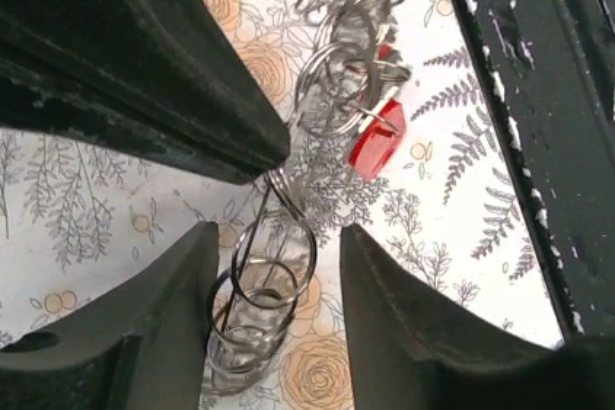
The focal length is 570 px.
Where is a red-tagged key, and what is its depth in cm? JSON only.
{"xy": [378, 143], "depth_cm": 27.5}
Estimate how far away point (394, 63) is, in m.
0.279
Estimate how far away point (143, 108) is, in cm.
7.2
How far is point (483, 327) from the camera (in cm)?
8.4
